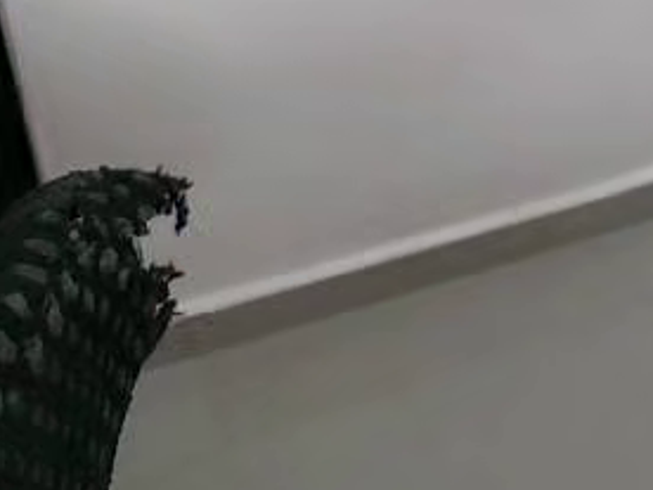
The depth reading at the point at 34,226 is 9.1 centimeters.
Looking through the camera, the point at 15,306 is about 7.7 centimeters away.
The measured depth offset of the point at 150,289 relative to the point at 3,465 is 2.2 centimeters.
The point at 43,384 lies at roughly 7.4 centimeters from the camera.
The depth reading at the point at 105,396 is 8.5 centimeters.
